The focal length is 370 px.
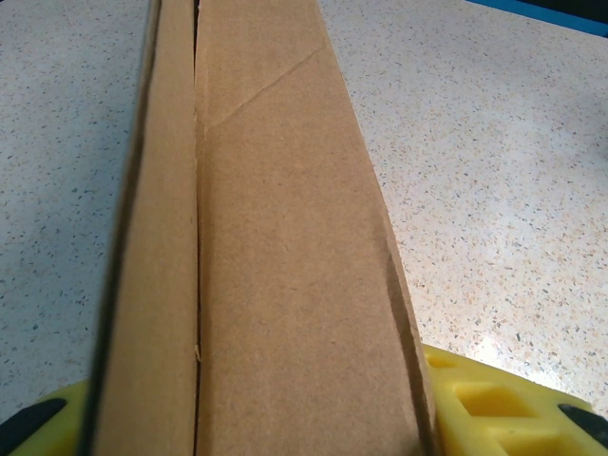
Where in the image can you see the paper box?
[286, 286]

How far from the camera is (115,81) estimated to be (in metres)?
0.366

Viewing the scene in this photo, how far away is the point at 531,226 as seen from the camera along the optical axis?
30.9 cm

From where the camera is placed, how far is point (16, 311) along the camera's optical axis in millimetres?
237

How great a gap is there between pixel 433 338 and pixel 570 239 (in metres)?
0.159

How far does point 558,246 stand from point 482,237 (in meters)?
0.064

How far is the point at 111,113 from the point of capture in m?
0.341

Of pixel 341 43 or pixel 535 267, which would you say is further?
pixel 341 43

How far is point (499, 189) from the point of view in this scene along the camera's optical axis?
1.080 feet

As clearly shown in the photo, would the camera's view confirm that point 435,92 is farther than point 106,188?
Yes

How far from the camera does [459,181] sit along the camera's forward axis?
0.330 meters

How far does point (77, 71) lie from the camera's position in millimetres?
369

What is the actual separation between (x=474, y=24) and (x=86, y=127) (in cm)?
48.7

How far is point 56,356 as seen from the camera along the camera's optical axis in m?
0.224

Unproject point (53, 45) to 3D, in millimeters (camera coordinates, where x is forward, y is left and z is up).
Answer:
(389, 266, 194)

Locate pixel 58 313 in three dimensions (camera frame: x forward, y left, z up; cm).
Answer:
(23.8, 16.0, -5.6)

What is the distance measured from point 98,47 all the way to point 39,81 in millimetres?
72
